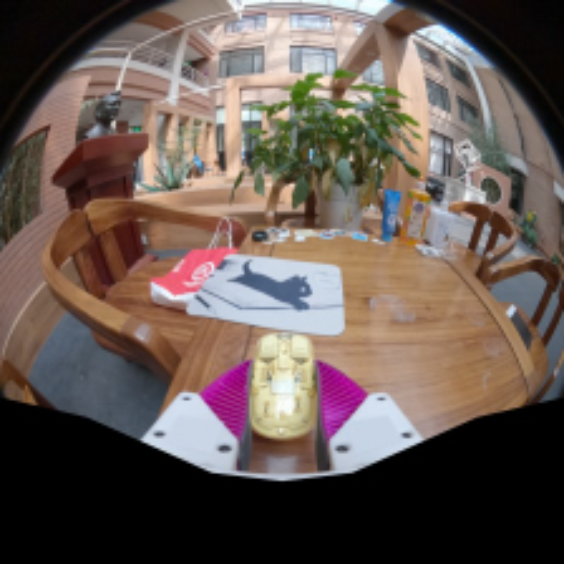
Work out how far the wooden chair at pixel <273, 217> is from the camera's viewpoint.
Its depth is about 90.7 centimeters.
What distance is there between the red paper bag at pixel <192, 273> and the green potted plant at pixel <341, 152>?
Somewhere around 84.2 centimeters.
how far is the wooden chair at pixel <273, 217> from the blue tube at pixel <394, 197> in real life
I'd say 51.0 centimeters.
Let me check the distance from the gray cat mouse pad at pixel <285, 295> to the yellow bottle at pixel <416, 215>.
Approximately 49.2 centimeters.
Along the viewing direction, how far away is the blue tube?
55.3 centimeters, roughly.
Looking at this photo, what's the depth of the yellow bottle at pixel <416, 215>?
Approximately 55.5 centimeters.
